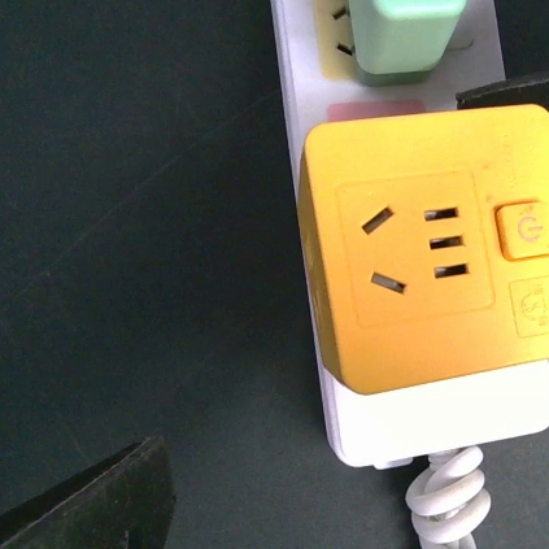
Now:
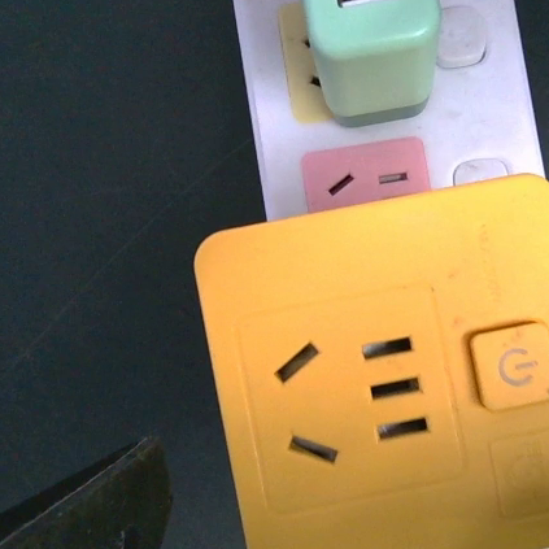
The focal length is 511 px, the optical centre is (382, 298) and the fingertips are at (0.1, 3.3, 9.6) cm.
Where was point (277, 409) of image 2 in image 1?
[363, 252]
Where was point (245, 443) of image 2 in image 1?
[341, 276]
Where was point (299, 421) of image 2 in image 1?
[378, 261]
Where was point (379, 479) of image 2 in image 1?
[435, 306]
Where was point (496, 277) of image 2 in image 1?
[515, 169]
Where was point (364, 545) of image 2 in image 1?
[423, 353]
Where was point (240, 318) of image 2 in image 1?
[339, 186]
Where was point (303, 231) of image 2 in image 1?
[385, 128]
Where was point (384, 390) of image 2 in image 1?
[439, 243]
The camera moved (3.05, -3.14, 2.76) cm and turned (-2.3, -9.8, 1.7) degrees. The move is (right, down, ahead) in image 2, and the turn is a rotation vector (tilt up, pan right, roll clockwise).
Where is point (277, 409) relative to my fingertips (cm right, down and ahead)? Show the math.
In image 1: (363, 252)
Lens distortion: small
With the camera's turn undone = (363, 252) rotated by (2.3, 9.8, -1.7) degrees = (449, 230)
Parallax in y = 230 - 409 = -179 px
Pixels from centre = 230 - 298 = -68 px
Depth = (focal length * move down - pixels from centre * move ahead) / parallax = (511 * (-3.14) - (-68) * 2.76) / (-179) = (-1604.54 - (-187.68)) / (-179) = -1416.86 / (-179) = 7.9 cm
Right of the camera = (x - centre x) * depth / focal length = (277 - 382) * 7.9 / 511 = -1.6 cm
Down from the camera = (y - centre y) * depth / focal length = (409 - 298) * 7.9 / 511 = 1.7 cm
Offset = (right, down, depth) - fingertips = (-1.6, 1.7, 7.9) - (0.1, 3.3, 9.6) = (-1.7, -1.6, -1.7) cm
Between the fingers? no
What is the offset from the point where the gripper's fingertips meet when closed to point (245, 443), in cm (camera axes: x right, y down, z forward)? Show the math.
In image 1: (341, 276)
Lens distortion: small
With the camera's turn undone = (341, 276) rotated by (2.3, 9.8, -1.7) degrees = (428, 255)
Parallax in y = 255 - 443 = -188 px
Pixels from centre = 255 - 298 = -43 px
Depth = (focal length * move down - pixels from centre * move ahead) / parallax = (511 * (-3.14) - (-43) * 2.76) / (-188) = (-1604.54 - (-118.68)) / (-188) = -1485.86 / (-188) = 7.9 cm
Right of the camera = (x - centre x) * depth / focal length = (245 - 382) * 7.9 / 511 = -2.1 cm
Down from the camera = (y - centre y) * depth / focal length = (443 - 298) * 7.9 / 511 = 2.2 cm
Offset = (right, down, depth) - fingertips = (-2.1, 2.2, 7.9) - (0.1, 3.3, 9.6) = (-2.2, -1.1, -1.7) cm
Between the fingers? maybe
